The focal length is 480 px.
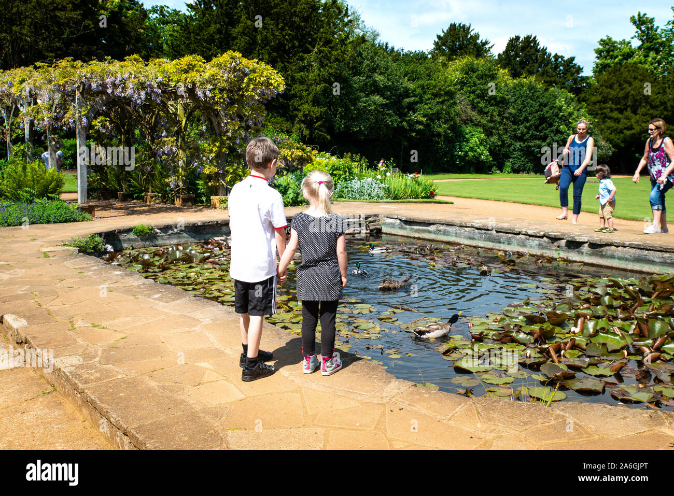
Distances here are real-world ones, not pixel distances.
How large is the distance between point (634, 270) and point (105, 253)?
27.2ft

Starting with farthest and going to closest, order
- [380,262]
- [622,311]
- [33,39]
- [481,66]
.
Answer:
[481,66], [33,39], [380,262], [622,311]

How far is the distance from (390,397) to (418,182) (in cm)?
1307

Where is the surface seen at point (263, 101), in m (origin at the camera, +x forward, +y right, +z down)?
(13.14, -1.99, -3.97)

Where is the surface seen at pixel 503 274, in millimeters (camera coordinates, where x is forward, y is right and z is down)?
(6965, 2398, 380)

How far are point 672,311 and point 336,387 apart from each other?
3667 mm

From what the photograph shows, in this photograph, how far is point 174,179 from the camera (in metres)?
13.6

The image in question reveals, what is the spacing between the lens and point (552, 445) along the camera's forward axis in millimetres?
2262

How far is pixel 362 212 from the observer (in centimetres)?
1120

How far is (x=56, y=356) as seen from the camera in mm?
3326

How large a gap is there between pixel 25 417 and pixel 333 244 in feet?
6.82

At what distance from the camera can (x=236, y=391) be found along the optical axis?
2.88 m

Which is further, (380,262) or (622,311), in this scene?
(380,262)

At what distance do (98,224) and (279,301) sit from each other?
244 inches

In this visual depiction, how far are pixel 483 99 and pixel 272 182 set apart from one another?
2992cm

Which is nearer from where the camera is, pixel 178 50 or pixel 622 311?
pixel 622 311

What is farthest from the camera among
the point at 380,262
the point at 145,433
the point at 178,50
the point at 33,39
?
the point at 178,50

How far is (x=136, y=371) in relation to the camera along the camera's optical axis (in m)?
3.12

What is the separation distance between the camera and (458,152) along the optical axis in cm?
3550

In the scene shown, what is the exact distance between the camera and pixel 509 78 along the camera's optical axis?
42.0m

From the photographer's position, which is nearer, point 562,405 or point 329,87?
point 562,405
